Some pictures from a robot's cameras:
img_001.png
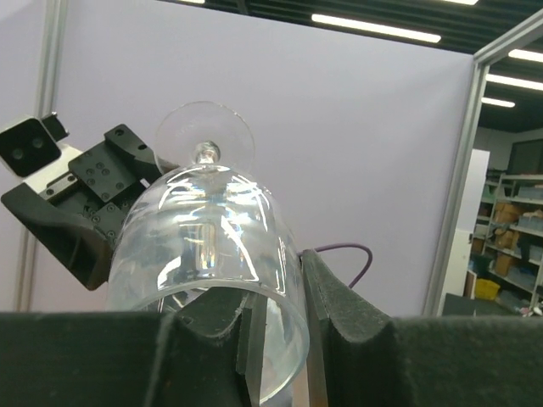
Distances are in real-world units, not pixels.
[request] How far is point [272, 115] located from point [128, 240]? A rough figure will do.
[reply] Approx. 0.79 m
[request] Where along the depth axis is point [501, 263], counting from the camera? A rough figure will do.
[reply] Approx. 5.38 m
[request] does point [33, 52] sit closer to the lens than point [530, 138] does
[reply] Yes
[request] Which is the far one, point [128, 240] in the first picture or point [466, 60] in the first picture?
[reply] Point [466, 60] in the first picture
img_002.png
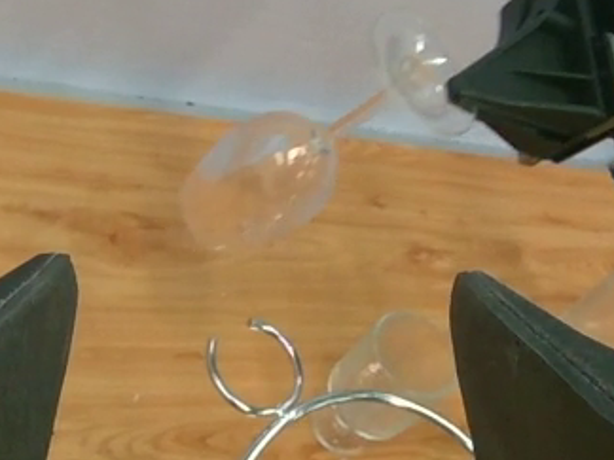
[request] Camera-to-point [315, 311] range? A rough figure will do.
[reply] Approx. 0.71 m
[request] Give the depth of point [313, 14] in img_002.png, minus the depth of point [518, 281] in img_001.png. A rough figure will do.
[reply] -4.17 m
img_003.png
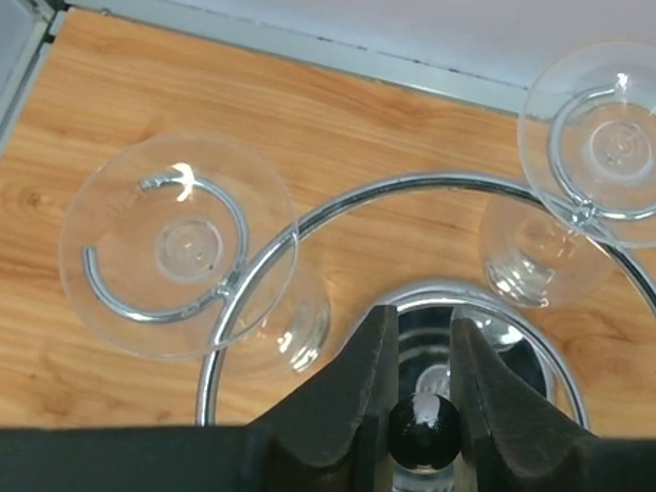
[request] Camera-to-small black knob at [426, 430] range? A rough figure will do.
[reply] Approx. 0.11 m
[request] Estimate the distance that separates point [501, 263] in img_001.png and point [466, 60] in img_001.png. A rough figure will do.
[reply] Approx. 5.59 m
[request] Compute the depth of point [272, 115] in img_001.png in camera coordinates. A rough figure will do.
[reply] Approx. 0.89 m
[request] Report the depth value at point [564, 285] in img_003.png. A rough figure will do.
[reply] Approx. 0.40 m
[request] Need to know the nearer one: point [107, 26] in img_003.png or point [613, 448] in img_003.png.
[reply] Point [613, 448] in img_003.png
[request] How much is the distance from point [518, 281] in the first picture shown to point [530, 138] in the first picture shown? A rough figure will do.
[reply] Approx. 2.13 m
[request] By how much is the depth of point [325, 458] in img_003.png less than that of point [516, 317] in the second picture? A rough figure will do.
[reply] 0.05 m
